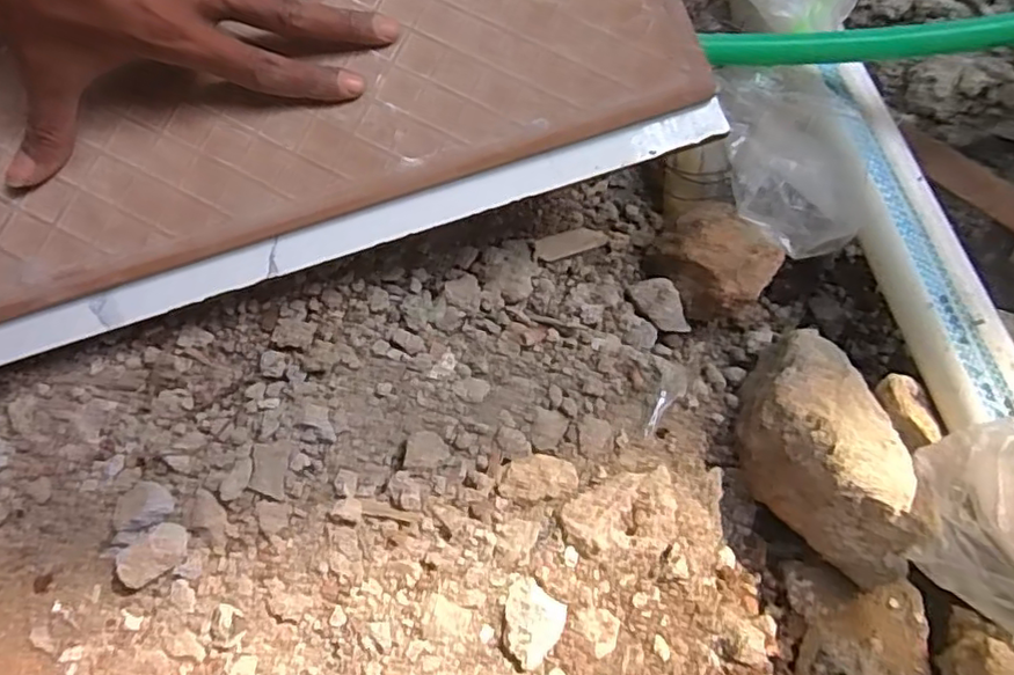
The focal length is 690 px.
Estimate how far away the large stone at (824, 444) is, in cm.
40.0
